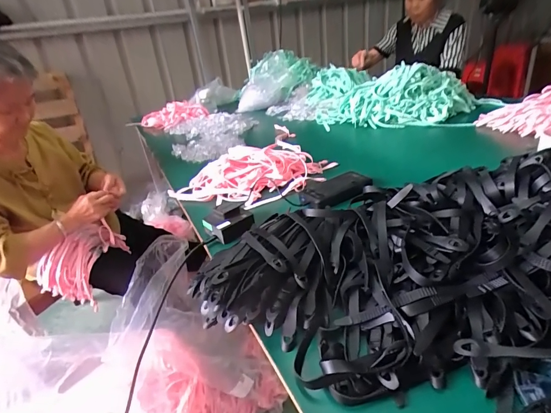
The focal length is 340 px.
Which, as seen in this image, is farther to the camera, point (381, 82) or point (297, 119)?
point (297, 119)

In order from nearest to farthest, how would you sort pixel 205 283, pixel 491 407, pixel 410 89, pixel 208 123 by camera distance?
pixel 491 407 < pixel 205 283 < pixel 410 89 < pixel 208 123

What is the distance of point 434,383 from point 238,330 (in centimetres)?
104.2

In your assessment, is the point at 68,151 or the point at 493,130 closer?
the point at 493,130

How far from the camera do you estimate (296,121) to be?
1424 millimetres

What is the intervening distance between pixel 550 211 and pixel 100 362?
0.971 metres

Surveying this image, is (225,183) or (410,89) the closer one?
(225,183)

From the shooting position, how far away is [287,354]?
412 millimetres

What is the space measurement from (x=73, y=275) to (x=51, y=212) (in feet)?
0.722

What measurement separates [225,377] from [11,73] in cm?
97.5

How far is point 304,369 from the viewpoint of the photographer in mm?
380

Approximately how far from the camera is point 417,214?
0.533 meters

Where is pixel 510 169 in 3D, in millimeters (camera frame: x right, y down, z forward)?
(369, -59, 542)

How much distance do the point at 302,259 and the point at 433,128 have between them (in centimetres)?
83.0

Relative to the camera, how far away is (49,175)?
122.6 centimetres

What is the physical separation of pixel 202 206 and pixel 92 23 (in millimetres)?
1827

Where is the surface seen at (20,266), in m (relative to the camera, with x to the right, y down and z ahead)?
(-0.713, 0.167, 0.965)

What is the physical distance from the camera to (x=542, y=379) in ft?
1.125

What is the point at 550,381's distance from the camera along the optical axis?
1.117ft

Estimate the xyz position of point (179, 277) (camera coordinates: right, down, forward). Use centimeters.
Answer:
(-39.8, 29.7, 143.5)

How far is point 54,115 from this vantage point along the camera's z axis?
7.756 ft

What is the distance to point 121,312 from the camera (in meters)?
1.054

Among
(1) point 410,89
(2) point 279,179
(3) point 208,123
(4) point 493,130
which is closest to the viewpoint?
(2) point 279,179
